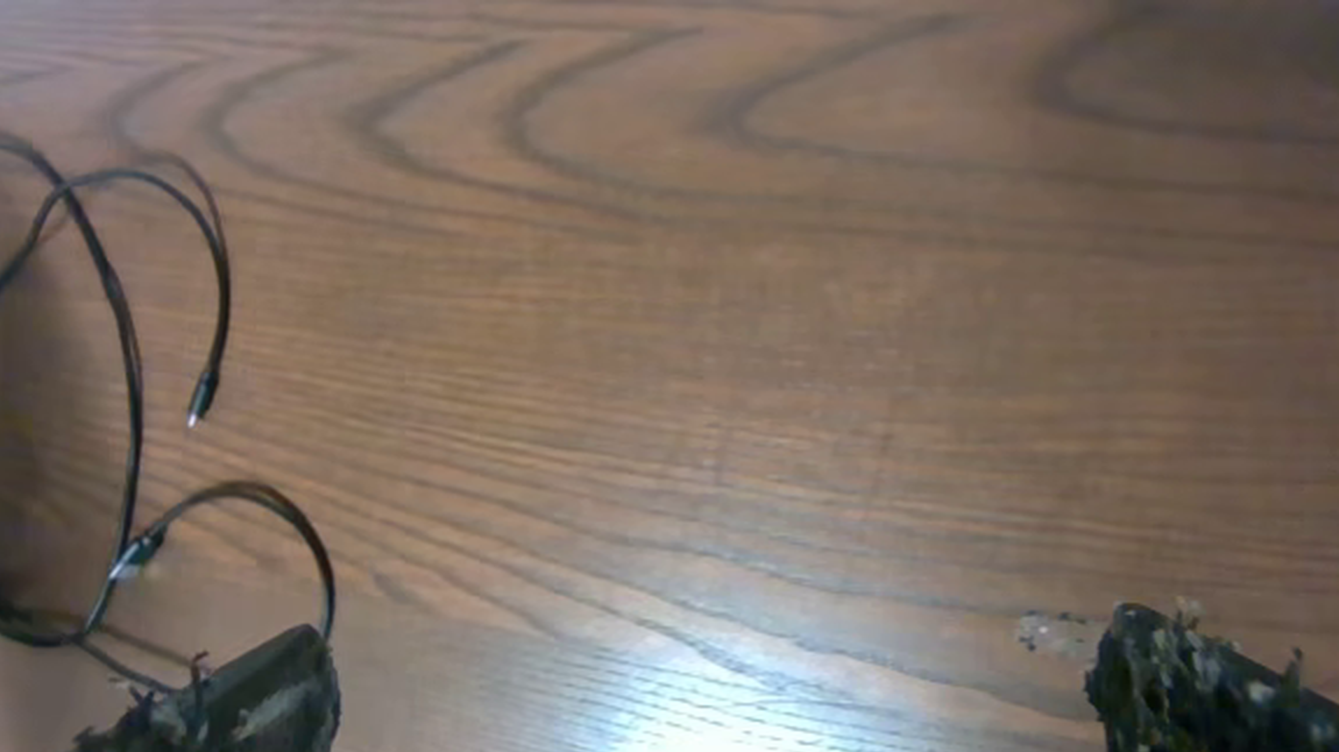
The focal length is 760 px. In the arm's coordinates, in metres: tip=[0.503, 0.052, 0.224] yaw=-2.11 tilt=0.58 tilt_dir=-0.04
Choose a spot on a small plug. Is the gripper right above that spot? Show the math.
Small plug: pixel (203, 394)
Going straight down, the gripper lands at: (866, 541)
Offset right in the image ≈ -0.369 m
Offset up in the image ≈ 0.072 m
Image right, in the arm's axes = (cos(yaw), sin(yaw)) = (cos(-2.11), sin(-2.11)) = (-0.513, -0.858)
Image up, in the arm's axes = (-sin(yaw), cos(yaw)) = (0.858, -0.513)
Move = offset right · image right + offset up · image up = -0.369 · (-0.513, -0.858) + 0.072 · (0.858, -0.513) = (0.251, 0.280) m
New position = tip + move = (0.503, 0.052) + (0.251, 0.280) = (0.754, 0.332) m
Length of the move = √(0.251² + 0.280²) = 0.376 m
Lined up (within 0.02 m)? 0.376 ≥ 0.02, so no
